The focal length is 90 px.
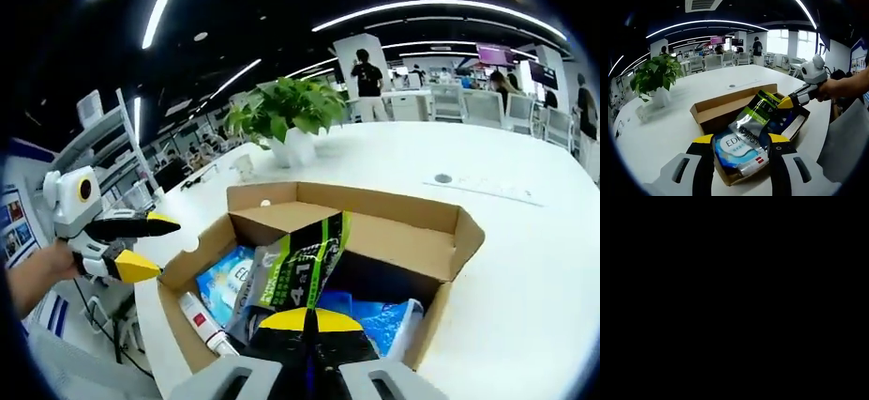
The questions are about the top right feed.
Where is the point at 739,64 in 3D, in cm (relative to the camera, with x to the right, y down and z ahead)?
(-9.6, -131.1, 327.4)

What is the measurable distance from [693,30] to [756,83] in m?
5.898

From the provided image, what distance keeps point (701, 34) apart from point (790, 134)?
22.993 feet

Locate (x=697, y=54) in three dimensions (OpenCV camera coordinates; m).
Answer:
(-2.780, -2.693, 4.520)

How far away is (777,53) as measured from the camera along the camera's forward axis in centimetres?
467.7

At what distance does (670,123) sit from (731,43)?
398.3 centimetres

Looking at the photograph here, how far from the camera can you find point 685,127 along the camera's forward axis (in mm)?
265

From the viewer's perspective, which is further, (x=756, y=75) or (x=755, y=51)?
(x=755, y=51)

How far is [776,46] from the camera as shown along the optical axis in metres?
4.608

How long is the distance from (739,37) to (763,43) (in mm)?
1887

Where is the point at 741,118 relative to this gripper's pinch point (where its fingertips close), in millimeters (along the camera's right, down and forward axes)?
(4, 7, 103)

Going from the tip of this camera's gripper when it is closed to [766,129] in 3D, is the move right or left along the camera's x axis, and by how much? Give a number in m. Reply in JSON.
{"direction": "right", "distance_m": 0.066}

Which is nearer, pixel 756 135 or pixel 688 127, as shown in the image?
pixel 756 135

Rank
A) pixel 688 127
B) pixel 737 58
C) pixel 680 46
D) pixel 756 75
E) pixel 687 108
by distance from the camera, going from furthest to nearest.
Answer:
pixel 680 46 > pixel 737 58 > pixel 756 75 > pixel 687 108 > pixel 688 127

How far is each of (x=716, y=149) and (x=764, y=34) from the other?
22.229ft

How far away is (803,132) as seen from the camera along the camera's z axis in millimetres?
240

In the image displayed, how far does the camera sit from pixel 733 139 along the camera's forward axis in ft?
0.699

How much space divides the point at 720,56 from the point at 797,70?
2073 millimetres

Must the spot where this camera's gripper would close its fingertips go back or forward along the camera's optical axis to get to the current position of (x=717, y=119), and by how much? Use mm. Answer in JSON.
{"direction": "forward", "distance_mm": 82}

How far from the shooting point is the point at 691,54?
4539 millimetres

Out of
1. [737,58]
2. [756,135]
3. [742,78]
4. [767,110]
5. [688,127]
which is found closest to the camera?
[756,135]

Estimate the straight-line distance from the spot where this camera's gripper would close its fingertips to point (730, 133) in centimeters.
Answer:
11.9

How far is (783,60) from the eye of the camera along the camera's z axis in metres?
4.490

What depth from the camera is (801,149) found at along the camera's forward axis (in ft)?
0.604

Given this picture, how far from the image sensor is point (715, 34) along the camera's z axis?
508.3cm

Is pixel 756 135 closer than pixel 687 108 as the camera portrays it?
Yes

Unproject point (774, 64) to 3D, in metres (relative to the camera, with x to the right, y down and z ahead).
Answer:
(2.091, -2.026, 4.836)
